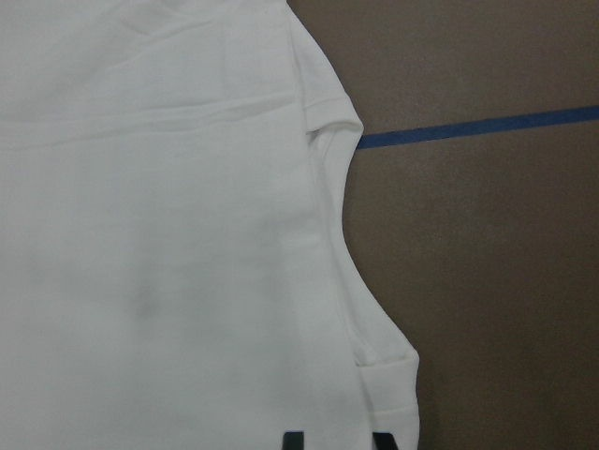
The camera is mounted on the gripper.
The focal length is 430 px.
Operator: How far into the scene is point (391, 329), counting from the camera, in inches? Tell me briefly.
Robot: The depth of point (391, 329) is 8.6 inches.
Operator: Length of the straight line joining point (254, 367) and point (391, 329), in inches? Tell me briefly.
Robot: The distance separating point (254, 367) and point (391, 329) is roughly 2.9 inches.
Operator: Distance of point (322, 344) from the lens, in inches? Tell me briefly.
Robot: Seen from the camera, point (322, 344) lies at a depth of 8.7 inches.
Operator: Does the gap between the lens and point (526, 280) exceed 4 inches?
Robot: yes
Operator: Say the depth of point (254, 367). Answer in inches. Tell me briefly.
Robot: Looking through the camera, point (254, 367) is about 8.7 inches away.
